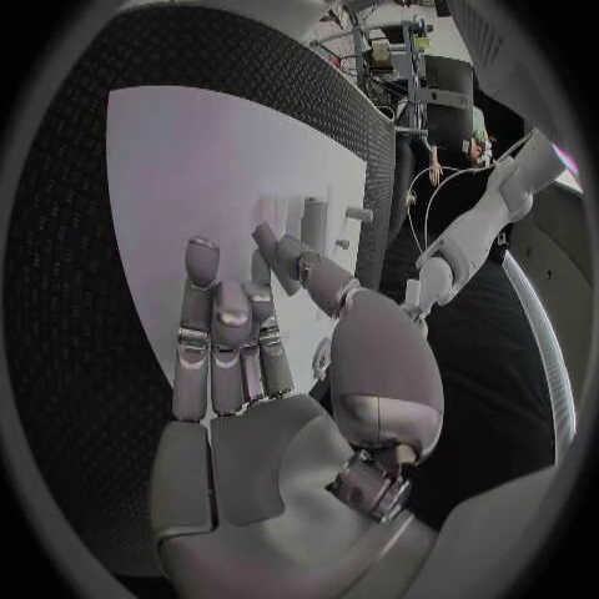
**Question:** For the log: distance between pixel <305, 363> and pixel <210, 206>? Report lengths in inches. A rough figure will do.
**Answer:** 10

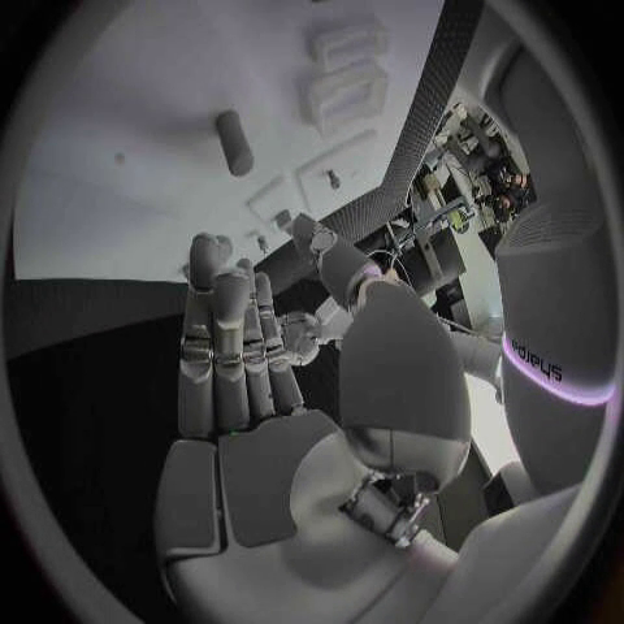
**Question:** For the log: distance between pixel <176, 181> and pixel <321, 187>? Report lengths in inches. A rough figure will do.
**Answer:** 8

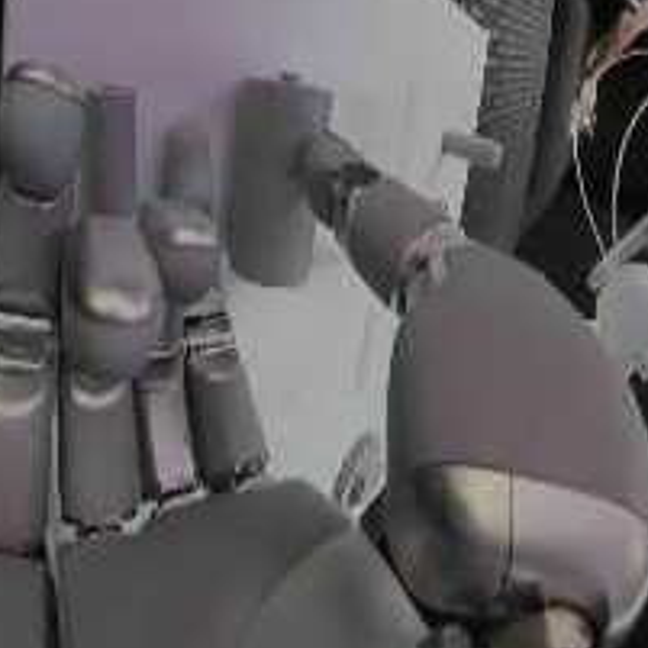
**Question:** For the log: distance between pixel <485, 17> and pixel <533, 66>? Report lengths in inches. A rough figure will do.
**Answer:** 10

